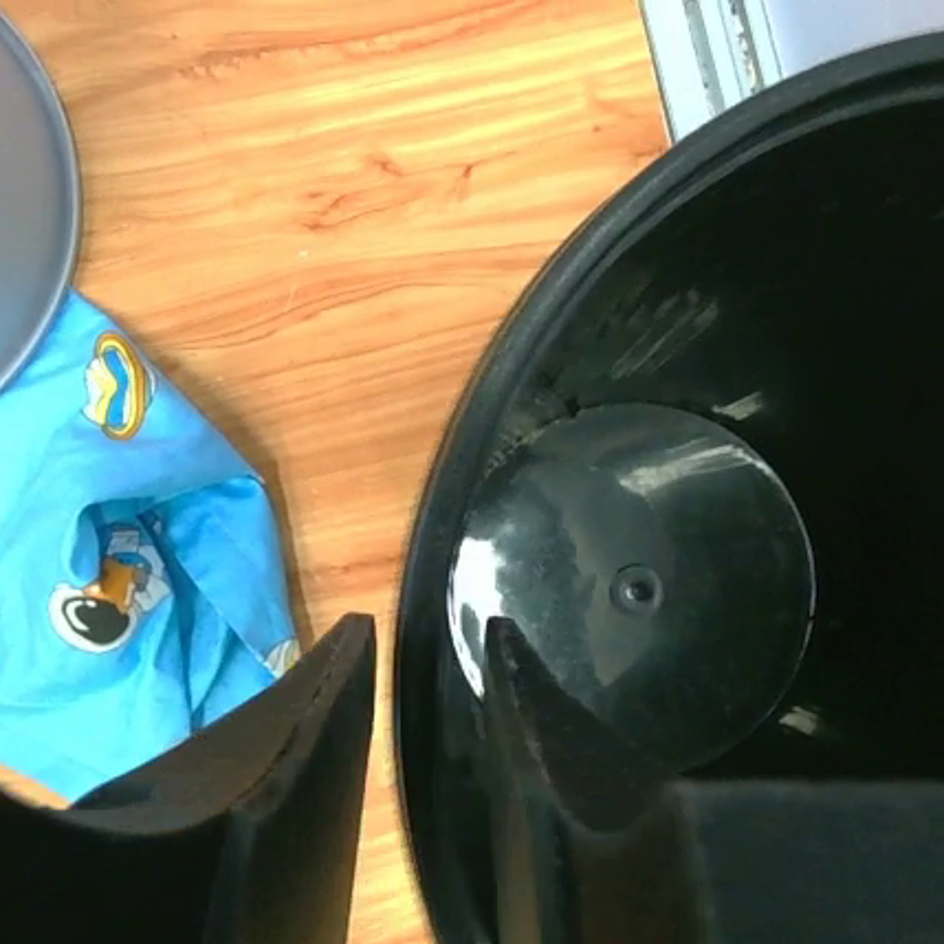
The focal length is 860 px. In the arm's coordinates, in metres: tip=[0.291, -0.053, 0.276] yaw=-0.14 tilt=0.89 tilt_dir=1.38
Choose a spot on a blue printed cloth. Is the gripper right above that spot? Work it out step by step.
Blue printed cloth: at (97, 595)
Spot straight below the gripper: (427, 635)
Error right in the picture ≈ -0.129 m
Error up in the picture ≈ -0.006 m (as if seen from straight overhead; perspective puts the point's pixel above the landing spot)
Picture right, in the arm's axes = (cos(yaw), sin(yaw)) = (cos(-0.14), sin(-0.14)) = (0.990, -0.140)
Picture up, in the arm's axes = (-sin(yaw), cos(yaw)) = (0.140, 0.990)
Move = error right × picture right + error up × picture up = -0.129 × (0.990, -0.140) + (-0.006) × (0.140, 0.990) = (-0.129, 0.012) m
New position = tip + move = (0.291, -0.053) + (-0.129, 0.012) = (0.162, -0.041) m
Distance to move = √((-0.129)² + 0.012²) = 0.130 m
Lined up (within 0.02 m)? 0.130 ≥ 0.02, so no
